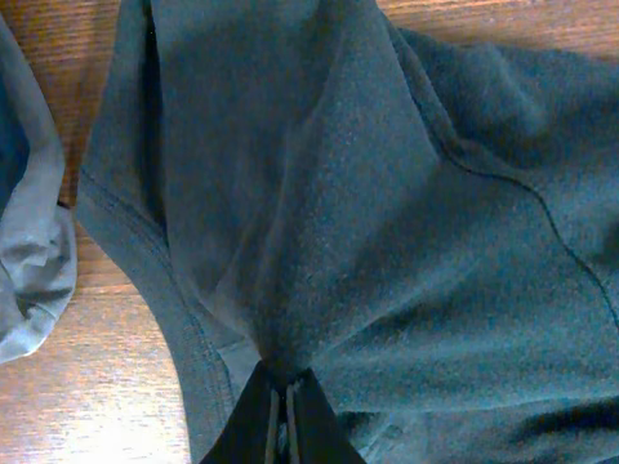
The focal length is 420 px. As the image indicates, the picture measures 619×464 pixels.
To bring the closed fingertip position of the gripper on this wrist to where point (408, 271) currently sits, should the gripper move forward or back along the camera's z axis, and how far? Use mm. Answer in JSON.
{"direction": "forward", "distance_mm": 57}

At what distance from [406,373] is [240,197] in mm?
95

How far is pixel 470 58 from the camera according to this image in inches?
6.45

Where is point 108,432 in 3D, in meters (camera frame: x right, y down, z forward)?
(-0.097, 0.097, 0.196)

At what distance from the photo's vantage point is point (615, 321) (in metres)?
0.175

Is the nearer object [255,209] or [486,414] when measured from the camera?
[255,209]

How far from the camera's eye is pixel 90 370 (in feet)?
0.629

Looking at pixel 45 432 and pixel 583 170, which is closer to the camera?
pixel 583 170

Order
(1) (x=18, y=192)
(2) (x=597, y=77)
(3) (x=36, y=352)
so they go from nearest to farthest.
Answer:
(1) (x=18, y=192) → (2) (x=597, y=77) → (3) (x=36, y=352)

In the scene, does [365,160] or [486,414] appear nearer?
[365,160]

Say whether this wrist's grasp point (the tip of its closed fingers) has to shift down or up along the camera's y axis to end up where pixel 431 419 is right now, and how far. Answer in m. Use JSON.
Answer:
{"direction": "down", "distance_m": 0.050}

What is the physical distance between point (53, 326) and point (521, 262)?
0.206 meters

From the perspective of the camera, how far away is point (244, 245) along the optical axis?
15.5cm

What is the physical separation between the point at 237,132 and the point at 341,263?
64mm

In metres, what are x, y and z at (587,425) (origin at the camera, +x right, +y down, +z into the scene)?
(0.123, 0.086, 0.191)

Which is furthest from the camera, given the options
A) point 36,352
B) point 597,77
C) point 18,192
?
point 36,352

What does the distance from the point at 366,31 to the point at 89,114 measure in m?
0.119

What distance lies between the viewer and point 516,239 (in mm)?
166

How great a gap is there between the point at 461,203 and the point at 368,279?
0.048 m

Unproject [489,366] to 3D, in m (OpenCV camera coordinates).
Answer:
(0.072, 0.054, 0.172)

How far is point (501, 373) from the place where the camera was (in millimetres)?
173

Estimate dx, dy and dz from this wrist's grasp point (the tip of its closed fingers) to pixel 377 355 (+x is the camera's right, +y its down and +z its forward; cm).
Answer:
(3.1, 1.2, 6.4)

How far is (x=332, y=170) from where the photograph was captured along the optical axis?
0.477 feet

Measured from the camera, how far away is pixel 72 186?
0.582 ft

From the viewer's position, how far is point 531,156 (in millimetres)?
167

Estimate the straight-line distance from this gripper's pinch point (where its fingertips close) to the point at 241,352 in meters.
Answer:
0.078
